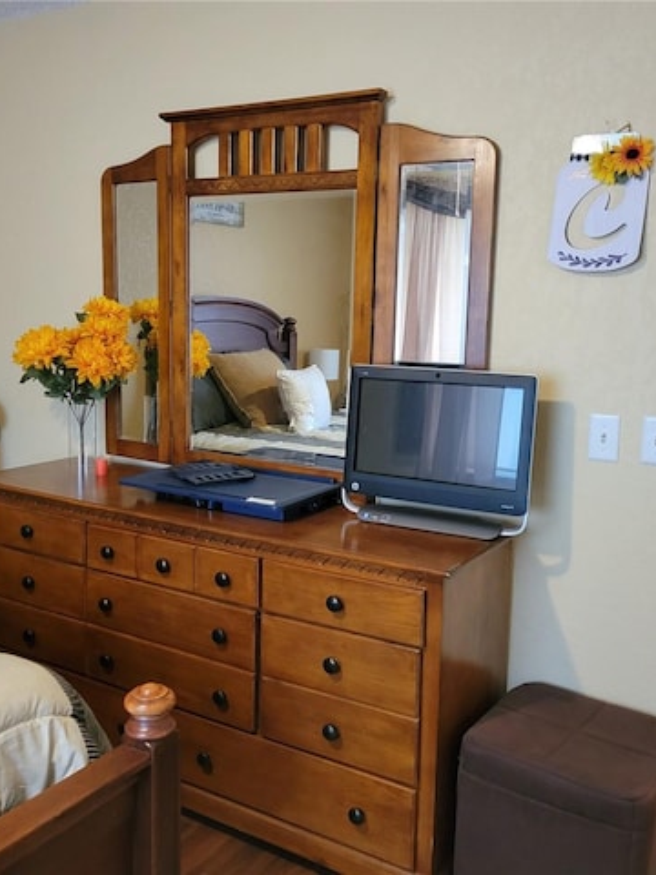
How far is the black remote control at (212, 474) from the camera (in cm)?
245.3
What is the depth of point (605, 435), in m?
2.088
